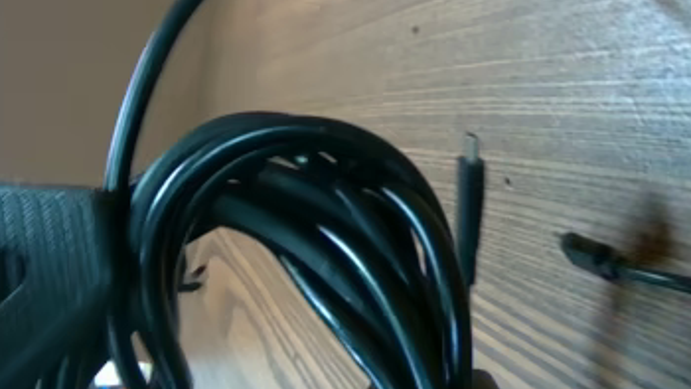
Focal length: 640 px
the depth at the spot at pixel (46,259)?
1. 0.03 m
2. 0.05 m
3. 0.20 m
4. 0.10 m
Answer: 4
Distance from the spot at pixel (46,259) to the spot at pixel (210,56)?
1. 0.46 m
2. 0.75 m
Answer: 2
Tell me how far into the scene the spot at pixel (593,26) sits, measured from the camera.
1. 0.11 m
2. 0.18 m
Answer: 2
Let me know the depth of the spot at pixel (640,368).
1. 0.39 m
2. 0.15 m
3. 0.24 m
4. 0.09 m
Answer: 2
